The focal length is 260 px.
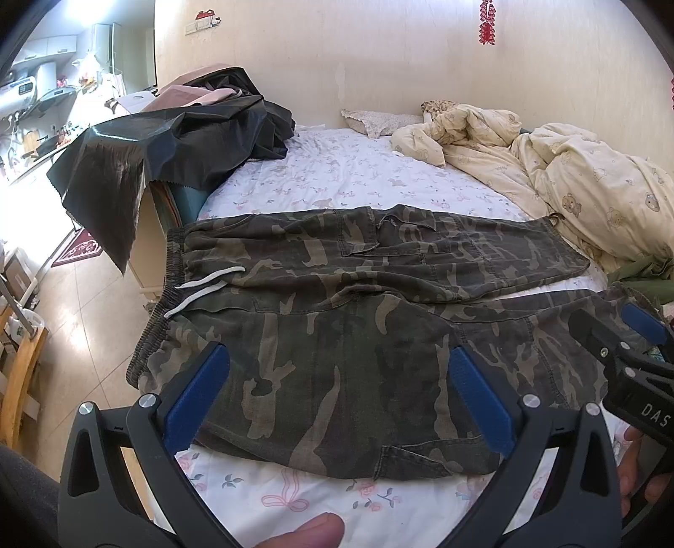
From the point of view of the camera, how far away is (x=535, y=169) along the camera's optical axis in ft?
2.174

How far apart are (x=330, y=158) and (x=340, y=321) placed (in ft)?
2.384

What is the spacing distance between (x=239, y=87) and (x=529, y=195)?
4.568 feet

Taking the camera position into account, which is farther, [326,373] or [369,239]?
[369,239]

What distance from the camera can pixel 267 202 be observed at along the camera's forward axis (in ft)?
1.909

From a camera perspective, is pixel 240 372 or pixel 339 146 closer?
pixel 240 372

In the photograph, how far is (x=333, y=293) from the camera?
37.2cm

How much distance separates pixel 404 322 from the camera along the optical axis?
33.9 centimetres

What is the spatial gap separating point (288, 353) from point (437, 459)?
0.213 meters

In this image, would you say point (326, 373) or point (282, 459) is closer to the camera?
point (282, 459)

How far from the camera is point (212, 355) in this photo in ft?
0.309

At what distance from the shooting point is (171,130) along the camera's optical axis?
1.191 feet

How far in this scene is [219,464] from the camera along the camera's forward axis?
19.3cm

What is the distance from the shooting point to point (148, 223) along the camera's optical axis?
54.9 centimetres

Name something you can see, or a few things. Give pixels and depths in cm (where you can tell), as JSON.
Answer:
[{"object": "black sheet", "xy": [169, 148], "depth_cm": 35.7}, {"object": "floral bed sheet", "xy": [337, 177], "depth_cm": 71.9}, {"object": "floor", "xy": [84, 304]}]

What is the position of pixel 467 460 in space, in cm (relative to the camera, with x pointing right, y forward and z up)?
(14.1, 20.7, -20.1)

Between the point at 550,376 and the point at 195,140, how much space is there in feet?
2.564

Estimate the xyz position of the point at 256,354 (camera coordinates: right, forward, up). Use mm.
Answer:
(-97, 291, -93)
